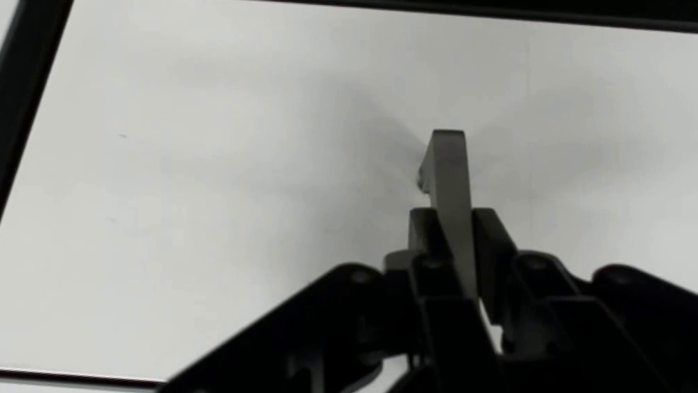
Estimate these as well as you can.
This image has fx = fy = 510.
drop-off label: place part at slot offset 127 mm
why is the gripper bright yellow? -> it isn't yellow, it's black.
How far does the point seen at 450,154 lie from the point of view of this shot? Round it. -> 18 centimeters
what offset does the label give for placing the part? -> the label gives an offset of 127 mm.
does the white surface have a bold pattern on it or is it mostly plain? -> it's mostly plain, with just some soft shadows and a few faint marks.
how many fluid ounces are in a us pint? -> there are 16 fluid ounces in a us pint.
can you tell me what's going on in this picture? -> a dark robot gripper is holding a flat grey piece over a white surface with dark edges.
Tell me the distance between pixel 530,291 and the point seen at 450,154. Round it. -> 7 centimeters
